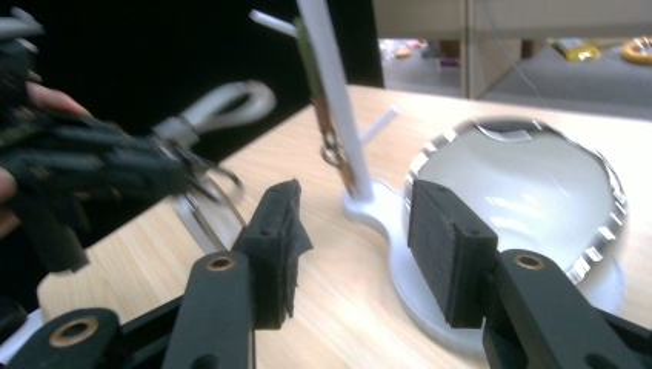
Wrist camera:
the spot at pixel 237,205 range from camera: 44 cm
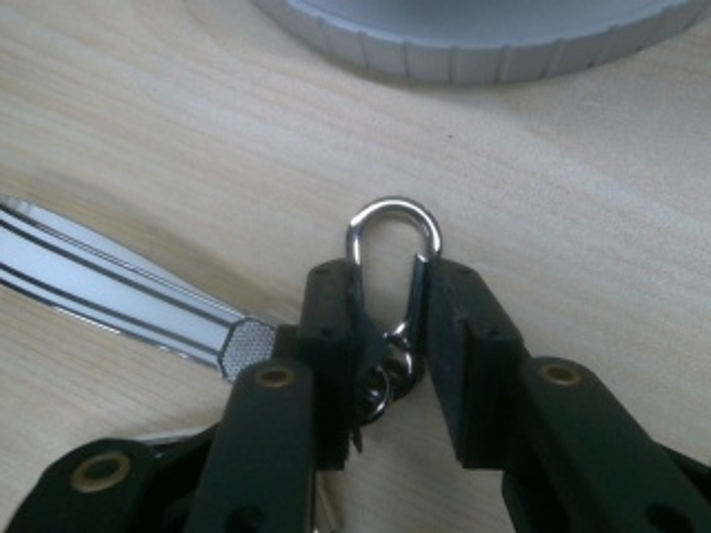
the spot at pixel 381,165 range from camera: 12 cm
